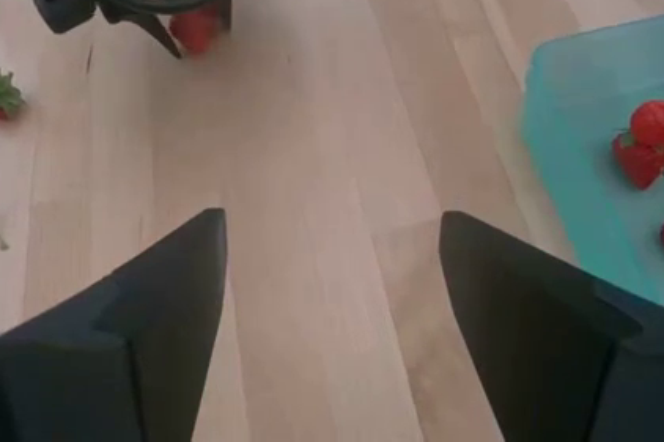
Q1. Tell me the along-axis distance from the gripper's tips to the teal tray @ (614,66). Roughly is fine.
A1. 9in

Q2. Horizontal alignment with the teal tray @ (614,66) requires moving which way, left or right?
A2. right

